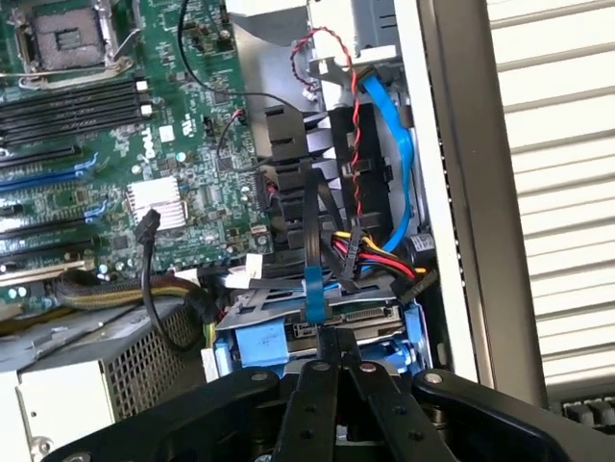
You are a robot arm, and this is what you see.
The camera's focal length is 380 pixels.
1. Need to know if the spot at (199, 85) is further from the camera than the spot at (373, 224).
Yes.
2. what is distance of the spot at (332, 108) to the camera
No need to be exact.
Roughly 26 cm.
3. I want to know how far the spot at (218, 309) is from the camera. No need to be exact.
Roughly 29 cm.
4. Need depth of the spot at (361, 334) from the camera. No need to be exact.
Roughly 21 cm.
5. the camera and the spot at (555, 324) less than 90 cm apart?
Yes.
